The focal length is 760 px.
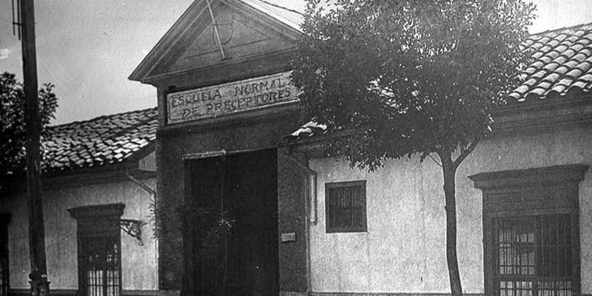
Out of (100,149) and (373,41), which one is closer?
(373,41)

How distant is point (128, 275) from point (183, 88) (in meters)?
3.19

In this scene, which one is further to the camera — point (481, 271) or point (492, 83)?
point (481, 271)

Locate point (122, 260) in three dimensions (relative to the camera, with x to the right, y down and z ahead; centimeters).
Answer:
(-284, 185, 1238)

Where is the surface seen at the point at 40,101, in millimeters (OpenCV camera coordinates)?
(-3595, -661, 10651)

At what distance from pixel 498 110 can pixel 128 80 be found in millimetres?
5796

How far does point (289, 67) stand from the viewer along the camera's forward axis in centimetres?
956

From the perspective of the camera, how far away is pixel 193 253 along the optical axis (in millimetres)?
11536

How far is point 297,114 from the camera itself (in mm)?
10508

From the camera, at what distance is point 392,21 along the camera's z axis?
23.7 feet

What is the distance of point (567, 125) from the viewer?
317 inches

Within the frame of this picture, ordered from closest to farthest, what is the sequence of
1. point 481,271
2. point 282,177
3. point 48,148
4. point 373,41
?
point 373,41 < point 481,271 < point 282,177 < point 48,148

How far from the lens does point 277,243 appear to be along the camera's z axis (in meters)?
10.8

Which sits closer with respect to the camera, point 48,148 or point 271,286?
point 271,286

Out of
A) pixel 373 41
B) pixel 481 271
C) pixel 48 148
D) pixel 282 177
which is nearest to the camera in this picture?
pixel 373 41

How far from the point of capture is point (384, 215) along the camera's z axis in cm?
961

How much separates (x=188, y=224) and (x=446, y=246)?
4.69 m

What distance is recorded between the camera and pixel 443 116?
724 cm

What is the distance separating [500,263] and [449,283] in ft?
2.33

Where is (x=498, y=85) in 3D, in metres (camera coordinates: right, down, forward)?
(1.96, -0.61, 7.39)

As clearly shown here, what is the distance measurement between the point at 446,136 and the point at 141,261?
655cm

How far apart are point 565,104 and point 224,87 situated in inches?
202

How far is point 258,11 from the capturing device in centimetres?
1031
